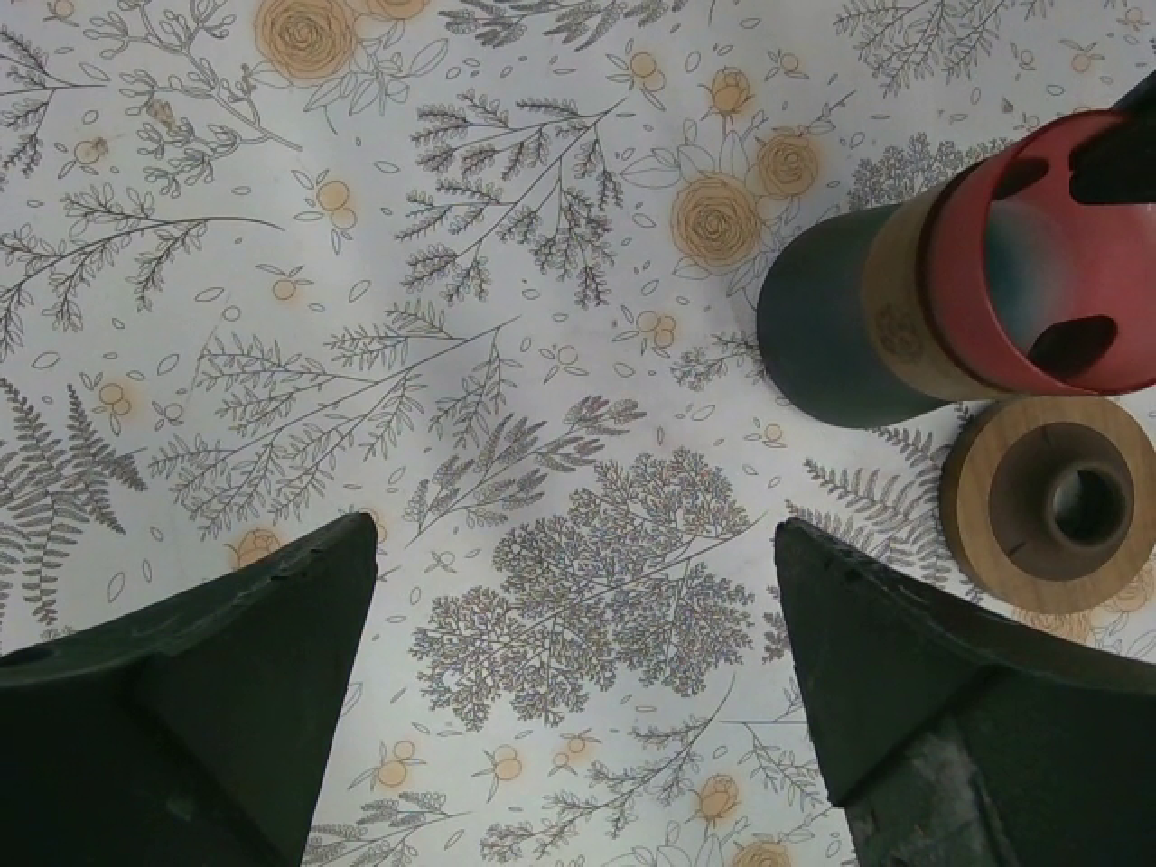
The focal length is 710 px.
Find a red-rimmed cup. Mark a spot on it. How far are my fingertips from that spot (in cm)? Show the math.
Where the fingertips would meet: at (571, 531), depth ≈ 14.9 cm
Red-rimmed cup: at (1102, 306), depth ≈ 20.4 cm
Ahead = object depth − fingertip depth = 20.4 − 14.9 = 5.5 cm
Right of the fingertips ≈ 15.5 cm
Down from the fingertips ≈ -5.9 cm
Total distance = √(ahead² + right² + down²) = √(5.5² + 15.5² + (-5.9)²) = 17.5 cm
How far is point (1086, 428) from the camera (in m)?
0.304
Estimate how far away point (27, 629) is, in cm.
27.4
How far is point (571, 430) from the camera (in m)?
0.294
